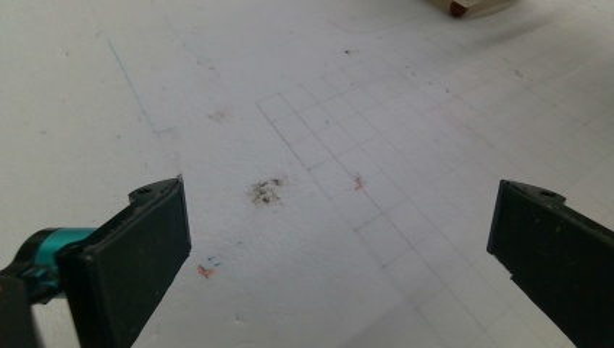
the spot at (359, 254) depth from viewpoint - 164 mm
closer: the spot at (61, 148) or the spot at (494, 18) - the spot at (61, 148)
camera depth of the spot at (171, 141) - 207 mm
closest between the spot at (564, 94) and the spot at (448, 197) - the spot at (448, 197)
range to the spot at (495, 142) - 224 mm
